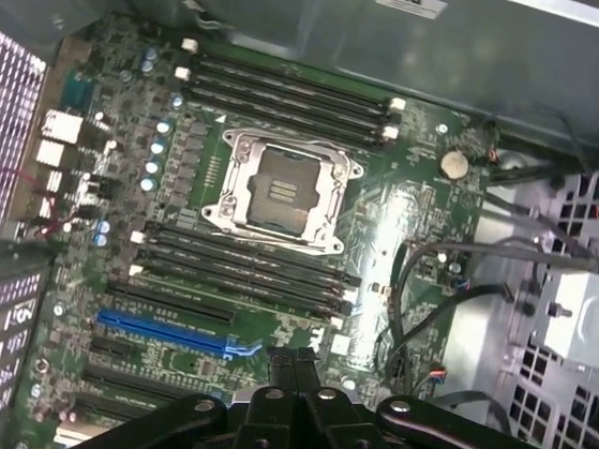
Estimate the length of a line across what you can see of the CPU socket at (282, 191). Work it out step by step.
Physical span ~ 7.6 cm
Endpoints: (271, 244), (294, 139)
Span in the image = sqrt((294 - 271)**2 + (244 - 139)**2) = 107 px
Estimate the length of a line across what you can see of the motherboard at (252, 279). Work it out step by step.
Physical span ~ 25.5 cm
Endpoints: (28, 228), (387, 310)
Span in the image = sqrt((387 - 28)**2 + (310 - 228)**2) = 368 px
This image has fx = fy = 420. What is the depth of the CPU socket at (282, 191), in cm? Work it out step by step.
Depth = focal length * physical span / span in the image = 420 * 7.6 / 107 = 29.8 cm
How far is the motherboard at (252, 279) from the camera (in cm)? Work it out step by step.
Depth = focal length * physical span / span in the image = 420 * 25.5 / 368 = 29.1 cm
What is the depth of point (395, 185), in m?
0.306
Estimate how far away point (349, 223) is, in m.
0.304
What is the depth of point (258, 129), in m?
0.302
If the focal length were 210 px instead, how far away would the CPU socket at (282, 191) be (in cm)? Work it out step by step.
Depth = focal length * physical span / span in the image = 210 * 7.6 / 107 = 14.9 cm
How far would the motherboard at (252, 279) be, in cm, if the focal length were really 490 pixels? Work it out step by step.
Depth = focal length * physical span / span in the image = 490 * 25.5 / 368 = 34.0 cm
